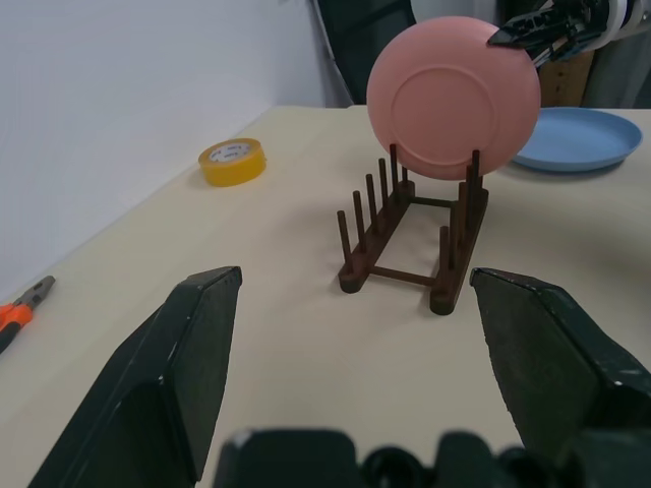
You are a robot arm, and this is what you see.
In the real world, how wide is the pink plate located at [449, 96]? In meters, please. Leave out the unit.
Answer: 0.160
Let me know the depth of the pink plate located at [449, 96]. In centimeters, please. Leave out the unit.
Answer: 37.0
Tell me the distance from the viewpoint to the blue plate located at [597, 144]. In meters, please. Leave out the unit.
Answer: 0.550
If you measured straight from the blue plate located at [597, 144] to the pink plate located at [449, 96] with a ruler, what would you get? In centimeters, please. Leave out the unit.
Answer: 31.7
